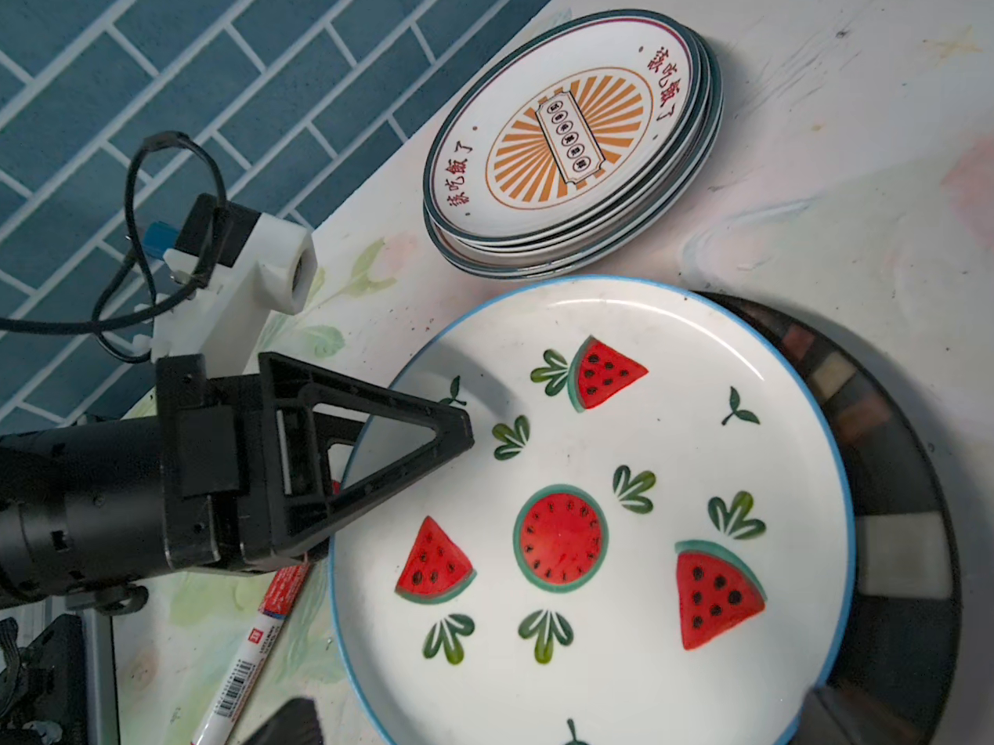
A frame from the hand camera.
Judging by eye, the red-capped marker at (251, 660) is 28.3 centimetres from the camera.
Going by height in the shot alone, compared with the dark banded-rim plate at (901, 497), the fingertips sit lower.
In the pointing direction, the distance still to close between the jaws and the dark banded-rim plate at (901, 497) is 8.9 centimetres.
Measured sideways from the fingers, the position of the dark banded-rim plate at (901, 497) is 12.3 centimetres right.
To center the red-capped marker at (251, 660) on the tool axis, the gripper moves 15.8 centimetres left and 14.8 centimetres down.
